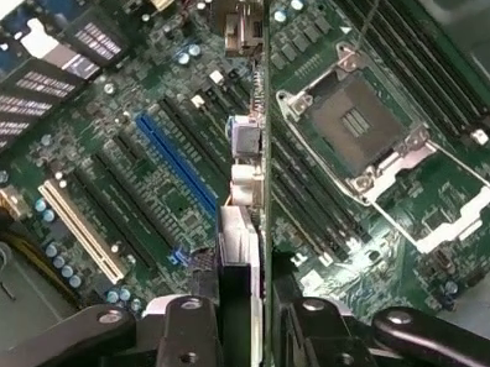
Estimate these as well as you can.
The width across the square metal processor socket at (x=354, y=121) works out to 4.7 centimeters.
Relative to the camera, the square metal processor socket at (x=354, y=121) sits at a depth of 34.6 centimeters.
